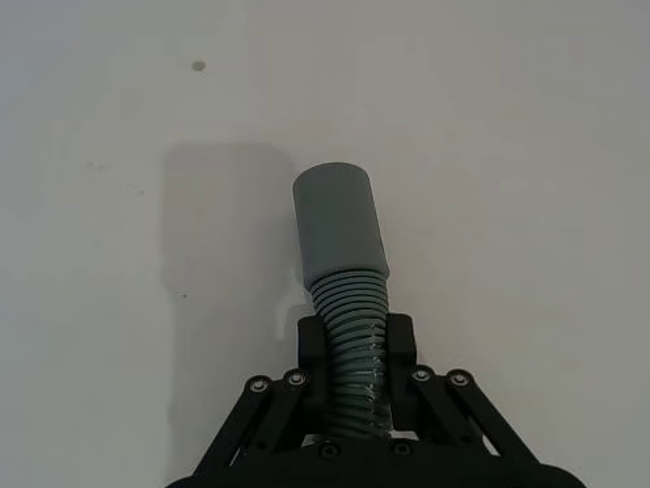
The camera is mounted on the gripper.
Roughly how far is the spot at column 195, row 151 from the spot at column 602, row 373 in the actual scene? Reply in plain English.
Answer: The spot at column 602, row 373 lies at a distance from the spot at column 195, row 151 of about 18.8 centimetres.
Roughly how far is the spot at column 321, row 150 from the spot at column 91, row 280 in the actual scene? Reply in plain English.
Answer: The spot at column 91, row 280 lies at a distance from the spot at column 321, row 150 of about 10.9 centimetres.
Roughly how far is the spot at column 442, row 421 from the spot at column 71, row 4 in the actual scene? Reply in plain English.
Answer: The spot at column 71, row 4 lies at a distance from the spot at column 442, row 421 of about 25.8 centimetres.
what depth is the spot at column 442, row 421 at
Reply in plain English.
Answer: The camera depth at the spot at column 442, row 421 is 13.5 centimetres.
